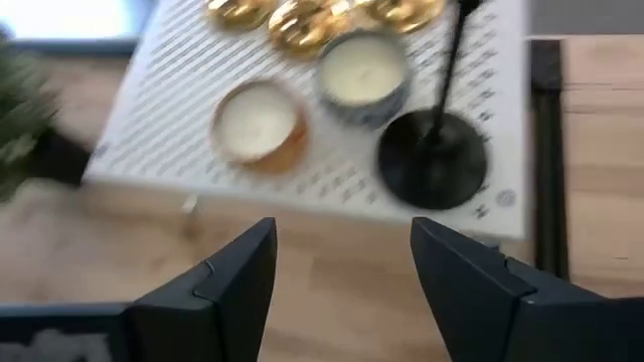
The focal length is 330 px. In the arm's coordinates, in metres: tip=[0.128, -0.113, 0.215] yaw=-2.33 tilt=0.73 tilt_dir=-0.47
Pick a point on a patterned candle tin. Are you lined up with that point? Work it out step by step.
Patterned candle tin: at (369, 114)
Spot straight below the gripper: (388, 274)
Gap right in the picture ≈ 0.002 m
Gap up in the picture ≈ 0.086 m
Picture right, in the arm's axes = (cos(yaw), sin(yaw)) = (cos(-2.33), sin(-2.33)) = (-0.688, -0.725)
Picture up, in the arm's axes = (-sin(yaw), cos(yaw)) = (0.725, -0.688)
Move = gap right × picture right + gap up × picture up = 0.002 × (-0.688, -0.725) + 0.086 × (0.725, -0.688) = (0.061, -0.061) m
Goal = tip + move = (0.128, -0.113) + (0.061, -0.061) = (0.189, -0.174) m
Length of the move = √(0.061² + (-0.061)²) = 0.086 m
Lined up (within 0.02 m)? 0.086 ≥ 0.02, so no
